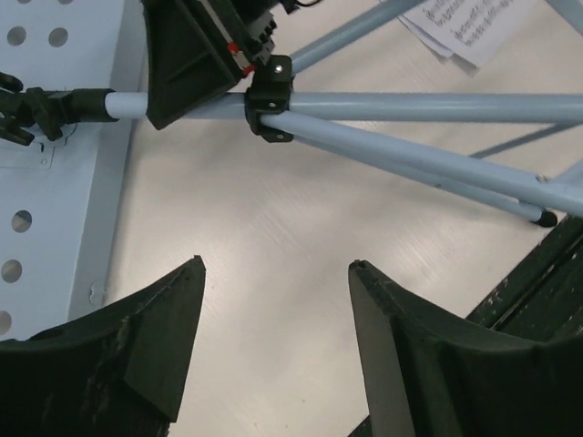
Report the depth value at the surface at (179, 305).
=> 0.115 m.
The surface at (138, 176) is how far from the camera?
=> It's about 0.362 m away.
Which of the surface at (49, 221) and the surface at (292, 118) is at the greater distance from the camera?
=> The surface at (49, 221) is further away.
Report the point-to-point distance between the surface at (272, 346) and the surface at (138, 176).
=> Roughly 0.219 m.
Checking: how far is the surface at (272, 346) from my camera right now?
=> Approximately 0.350 m.
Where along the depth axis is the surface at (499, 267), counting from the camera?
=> About 0.378 m from the camera.
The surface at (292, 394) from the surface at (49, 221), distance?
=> I'd say 0.275 m.
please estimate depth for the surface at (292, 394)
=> About 0.346 m from the camera.
